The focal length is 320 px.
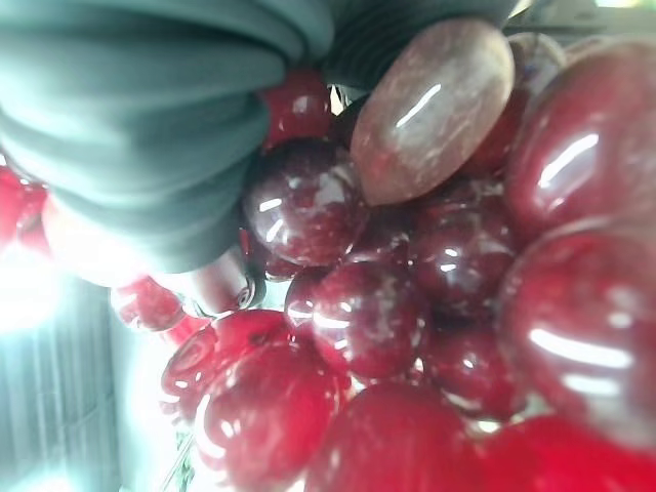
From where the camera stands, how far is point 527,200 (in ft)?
0.178

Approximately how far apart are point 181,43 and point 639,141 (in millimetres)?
62

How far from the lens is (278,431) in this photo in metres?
0.059

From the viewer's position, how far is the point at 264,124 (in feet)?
0.196

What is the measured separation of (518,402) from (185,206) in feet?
0.232

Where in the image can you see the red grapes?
(409,308)

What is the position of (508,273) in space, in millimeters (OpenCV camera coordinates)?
(32, 2, 53)

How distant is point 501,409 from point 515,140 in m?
0.051

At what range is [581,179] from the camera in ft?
0.157

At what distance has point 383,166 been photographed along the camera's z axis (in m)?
0.065

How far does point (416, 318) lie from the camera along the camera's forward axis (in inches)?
2.42

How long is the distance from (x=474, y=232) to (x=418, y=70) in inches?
1.21

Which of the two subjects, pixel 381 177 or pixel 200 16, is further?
pixel 381 177

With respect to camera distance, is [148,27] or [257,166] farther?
[257,166]

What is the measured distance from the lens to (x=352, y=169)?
0.065 m

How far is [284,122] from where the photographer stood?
0.073 m

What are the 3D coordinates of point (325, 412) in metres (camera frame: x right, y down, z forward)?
(0.003, 0.030, 0.064)

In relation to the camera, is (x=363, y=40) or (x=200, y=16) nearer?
(x=200, y=16)
